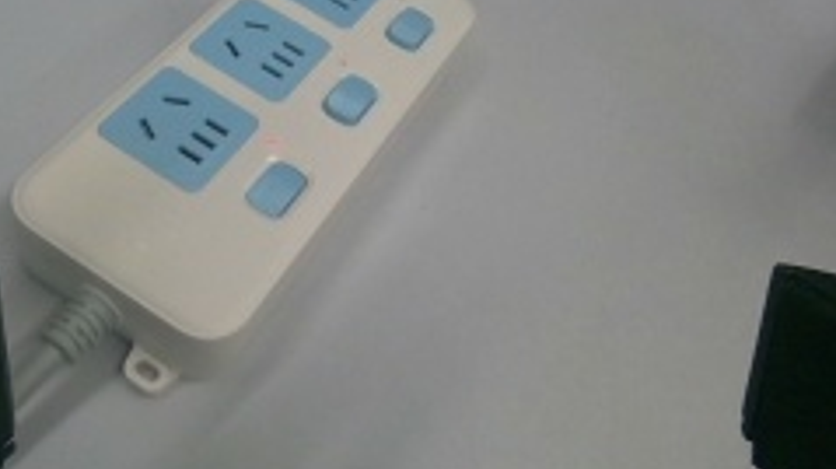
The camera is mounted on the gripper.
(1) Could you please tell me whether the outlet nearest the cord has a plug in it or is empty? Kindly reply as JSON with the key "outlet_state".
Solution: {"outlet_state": "empty"}
(2) what depth is the blue switch buttons at [348, 99] at
Report lengths in centimetres. Tell me briefly.
Solution: Around 22.9 cm.
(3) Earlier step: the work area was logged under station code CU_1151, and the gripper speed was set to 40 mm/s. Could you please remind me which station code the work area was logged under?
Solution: The work area was logged under station code CU_1151.
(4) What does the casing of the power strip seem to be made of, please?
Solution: The casing seems to be made of hard plastic.
(5) What gripper opening do I need for the sockets at [264, 47] (centimetres)? Answer in a sentence.
Solution: I'd estimate 3.3 cm.
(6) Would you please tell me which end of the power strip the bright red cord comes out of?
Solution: The cord is actually grey rather than bright red, and it comes out of the end at the lower left of the photo.
